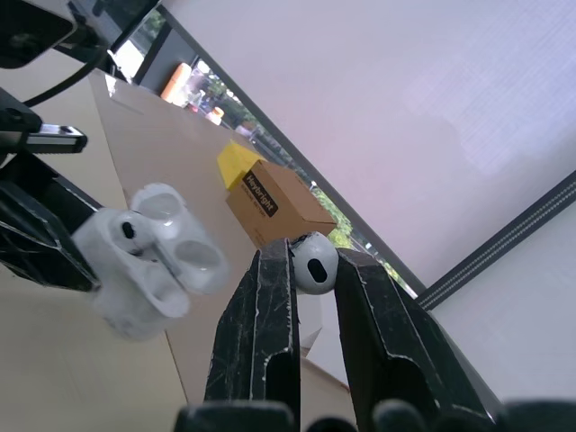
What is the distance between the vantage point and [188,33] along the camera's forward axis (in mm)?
1149

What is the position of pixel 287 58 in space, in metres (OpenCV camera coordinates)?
(-0.008, -0.431, 0.963)

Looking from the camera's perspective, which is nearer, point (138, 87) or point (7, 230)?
point (7, 230)

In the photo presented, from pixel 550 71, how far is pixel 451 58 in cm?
18.2

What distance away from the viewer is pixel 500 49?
0.70m

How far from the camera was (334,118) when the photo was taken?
0.89 meters

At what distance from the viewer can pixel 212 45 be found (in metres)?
1.10

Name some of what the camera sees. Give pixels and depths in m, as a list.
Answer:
- loose earbud (314, 263): 0.090 m

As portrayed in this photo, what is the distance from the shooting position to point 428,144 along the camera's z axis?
0.77 metres

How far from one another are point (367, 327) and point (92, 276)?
0.383ft

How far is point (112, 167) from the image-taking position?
14.48 inches

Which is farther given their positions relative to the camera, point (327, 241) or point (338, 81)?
point (338, 81)

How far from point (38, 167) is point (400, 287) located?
17.2 cm

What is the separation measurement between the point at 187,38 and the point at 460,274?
1074 millimetres

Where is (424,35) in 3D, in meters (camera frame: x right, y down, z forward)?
(0.296, -0.399, 0.772)

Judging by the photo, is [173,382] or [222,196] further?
[222,196]

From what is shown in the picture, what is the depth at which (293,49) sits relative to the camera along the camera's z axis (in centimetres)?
95.2

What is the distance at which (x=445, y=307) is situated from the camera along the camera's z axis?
2.325 ft
